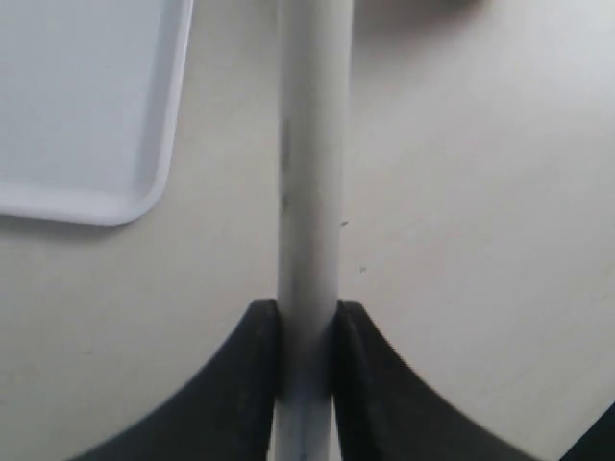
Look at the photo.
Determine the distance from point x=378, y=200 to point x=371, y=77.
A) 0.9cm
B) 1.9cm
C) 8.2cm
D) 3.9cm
C) 8.2cm
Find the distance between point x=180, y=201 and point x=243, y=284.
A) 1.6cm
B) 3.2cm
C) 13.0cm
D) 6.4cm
D) 6.4cm
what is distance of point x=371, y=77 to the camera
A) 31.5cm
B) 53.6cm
A) 31.5cm
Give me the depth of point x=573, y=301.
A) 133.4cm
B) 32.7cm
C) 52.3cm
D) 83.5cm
B) 32.7cm
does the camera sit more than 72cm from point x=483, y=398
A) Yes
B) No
B) No
